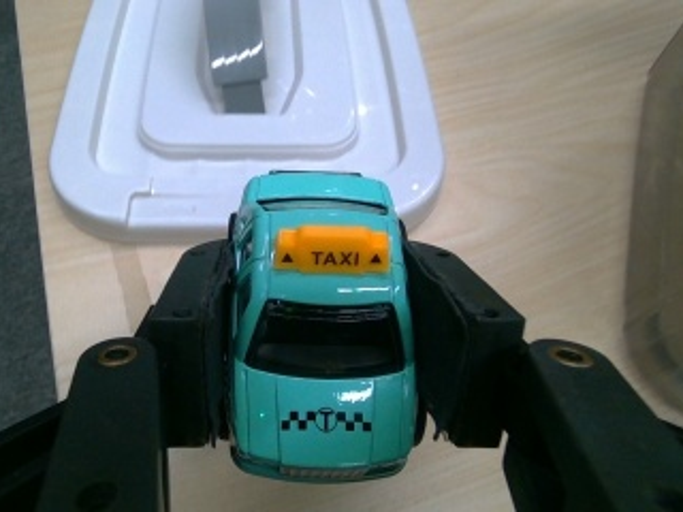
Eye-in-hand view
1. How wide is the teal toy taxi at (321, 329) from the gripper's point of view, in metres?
Approx. 0.034 metres
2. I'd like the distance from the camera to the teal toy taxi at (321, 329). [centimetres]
Approx. 8.7 centimetres
